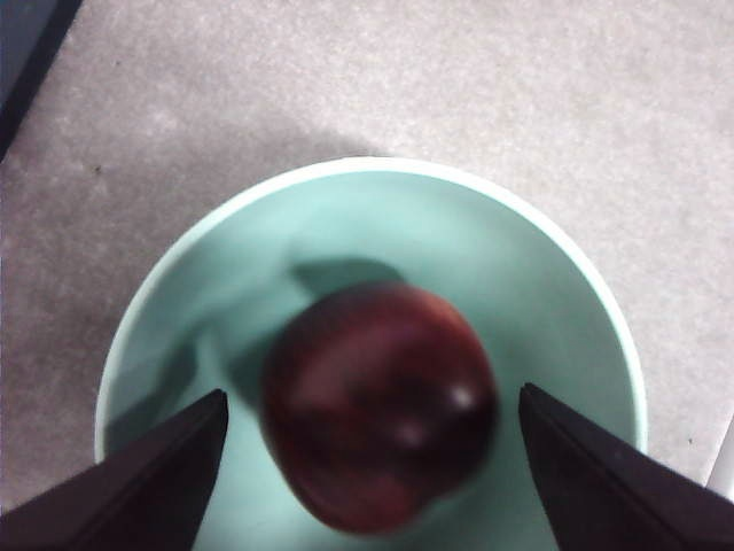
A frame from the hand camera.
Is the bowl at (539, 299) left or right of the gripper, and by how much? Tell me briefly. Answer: Maybe 4.3 centimeters to the right.
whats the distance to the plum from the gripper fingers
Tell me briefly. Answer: About 1.2 centimeters.
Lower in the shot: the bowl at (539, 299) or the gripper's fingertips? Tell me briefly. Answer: The gripper's fingertips are lower in the shot.
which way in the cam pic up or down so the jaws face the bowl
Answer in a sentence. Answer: That's a move up.
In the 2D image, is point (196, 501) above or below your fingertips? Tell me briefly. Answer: In the 2D image, point (196, 501) is below the fingertips.
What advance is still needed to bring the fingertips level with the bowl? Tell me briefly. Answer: 2.4 centimeters along the approach axis.
